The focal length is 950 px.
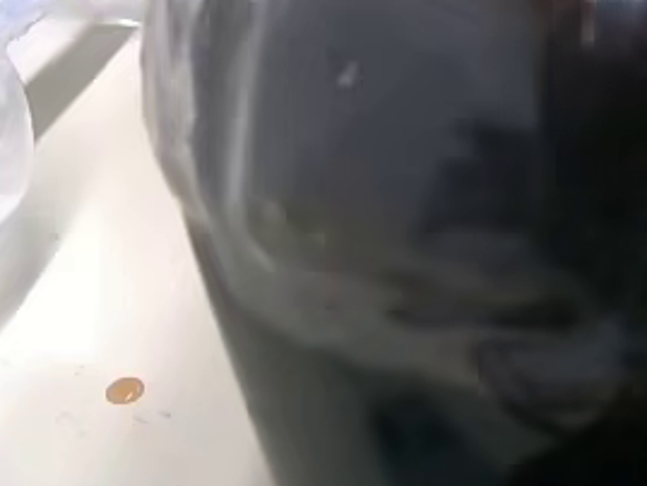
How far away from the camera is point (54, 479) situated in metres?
0.162

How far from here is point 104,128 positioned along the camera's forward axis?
237 millimetres

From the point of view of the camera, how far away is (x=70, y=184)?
0.740 feet

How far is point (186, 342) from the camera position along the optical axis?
184mm

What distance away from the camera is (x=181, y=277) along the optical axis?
0.198 m

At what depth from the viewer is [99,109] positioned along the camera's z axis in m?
0.243

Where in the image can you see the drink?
(626, 419)

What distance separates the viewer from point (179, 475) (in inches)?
6.29
